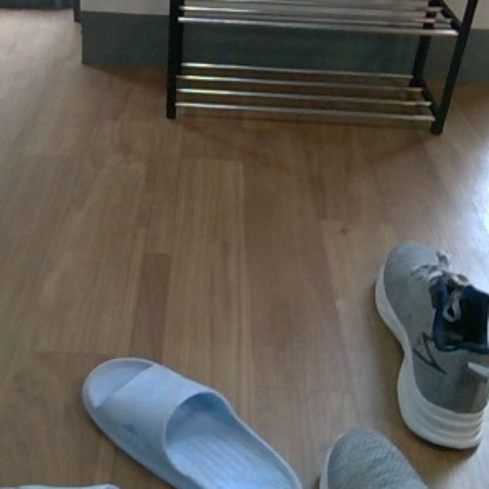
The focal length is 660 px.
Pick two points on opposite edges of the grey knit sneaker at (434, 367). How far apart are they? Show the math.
Real size ≈ 21.5 cm
Edges: (431, 248), (437, 444)
Apparent size = √((437 - 431)² + (444 - 248)²) = 196 px
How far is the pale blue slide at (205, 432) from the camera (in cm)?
60.4
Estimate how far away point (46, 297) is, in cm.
81.5
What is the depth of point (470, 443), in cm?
64.1
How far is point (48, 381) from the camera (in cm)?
71.2
